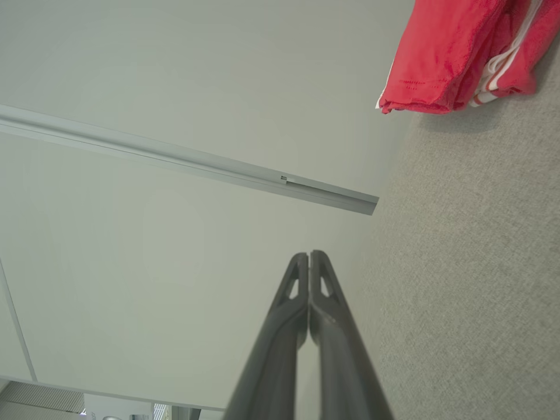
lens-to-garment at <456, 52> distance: 19cm
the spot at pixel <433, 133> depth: 30cm
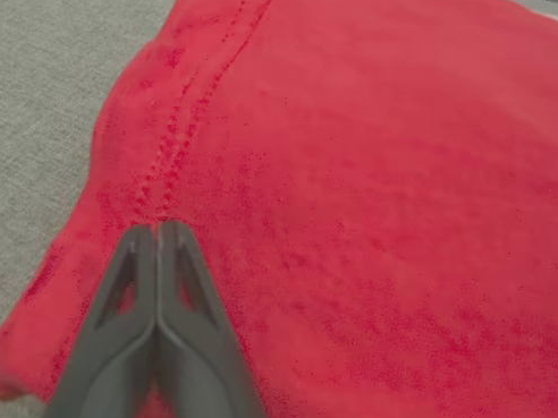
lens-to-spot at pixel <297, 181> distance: 10cm
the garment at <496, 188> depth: 10cm
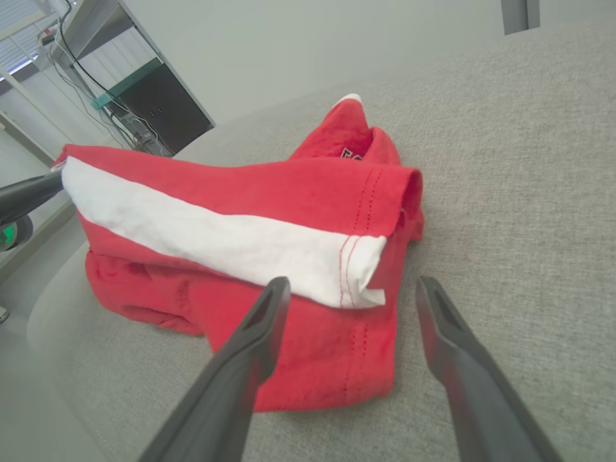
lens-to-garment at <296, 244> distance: 14cm
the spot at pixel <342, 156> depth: 18cm
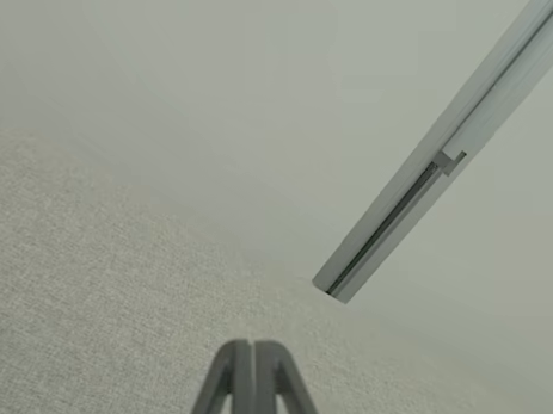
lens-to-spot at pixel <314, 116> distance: 78cm
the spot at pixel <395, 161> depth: 80cm
